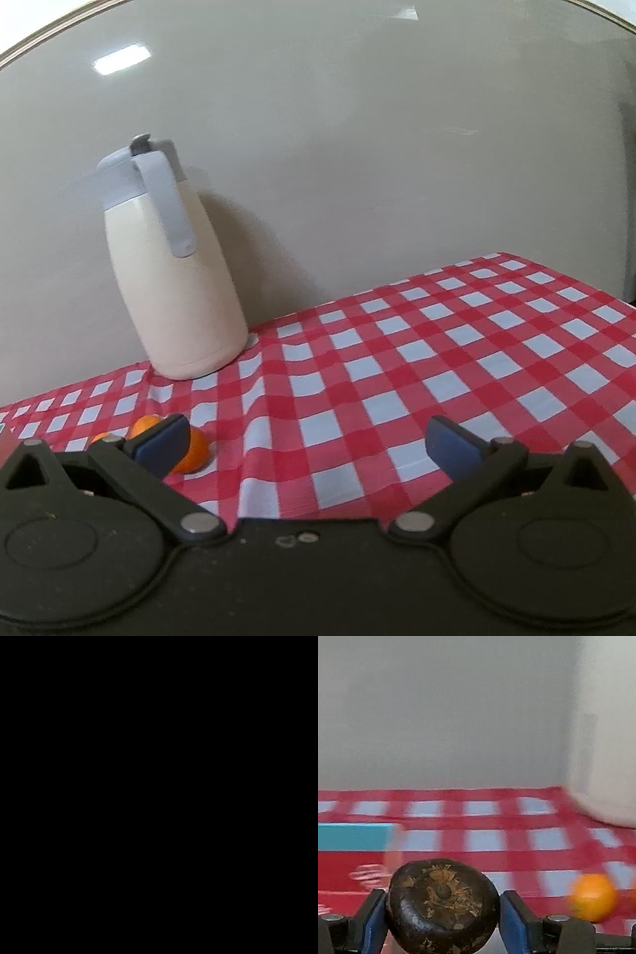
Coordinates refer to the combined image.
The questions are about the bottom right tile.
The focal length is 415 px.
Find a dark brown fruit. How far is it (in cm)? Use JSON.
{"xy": [442, 907], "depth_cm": 12.6}
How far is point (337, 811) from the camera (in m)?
0.408
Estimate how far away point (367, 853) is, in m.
0.276
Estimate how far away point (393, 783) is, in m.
0.504
